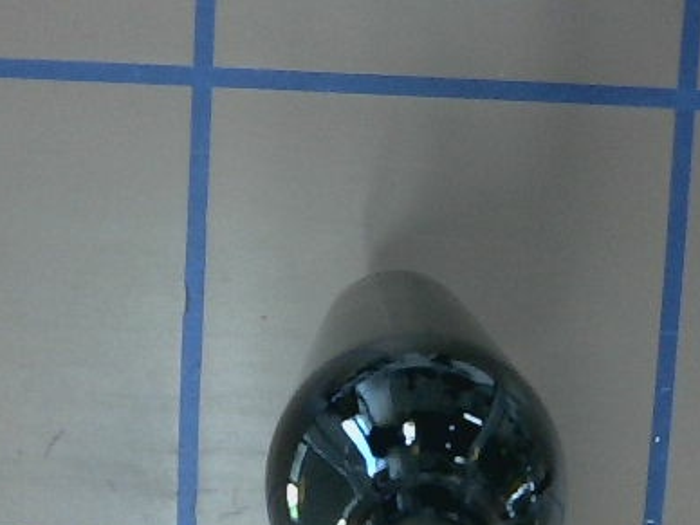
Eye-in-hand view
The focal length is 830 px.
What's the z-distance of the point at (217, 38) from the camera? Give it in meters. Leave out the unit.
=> 0.418
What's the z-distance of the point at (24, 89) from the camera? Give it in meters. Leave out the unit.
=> 0.421
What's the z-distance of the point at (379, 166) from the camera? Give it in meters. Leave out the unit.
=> 0.419
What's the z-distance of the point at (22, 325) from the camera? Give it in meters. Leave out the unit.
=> 0.428
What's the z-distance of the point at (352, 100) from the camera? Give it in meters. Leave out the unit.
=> 0.418
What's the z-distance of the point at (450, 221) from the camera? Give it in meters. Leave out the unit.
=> 0.420
